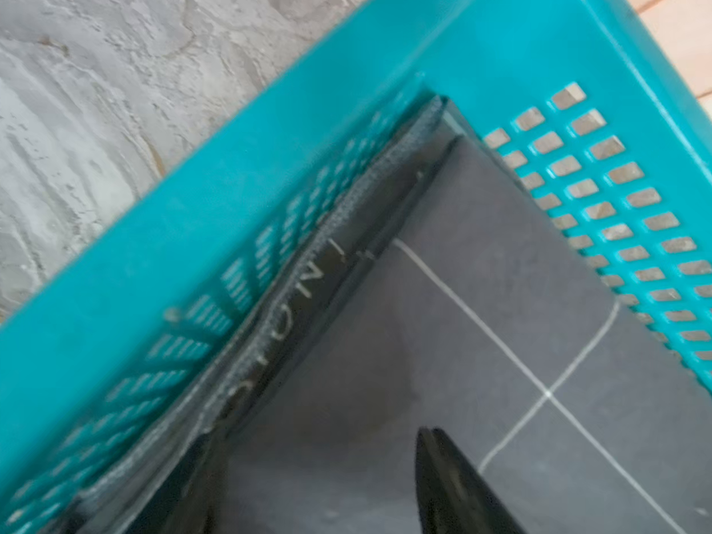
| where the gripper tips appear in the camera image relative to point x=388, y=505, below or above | above |
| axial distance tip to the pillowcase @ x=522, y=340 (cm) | 4 |
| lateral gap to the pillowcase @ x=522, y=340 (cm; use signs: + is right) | 7 |
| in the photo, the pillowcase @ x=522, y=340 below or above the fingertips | above |
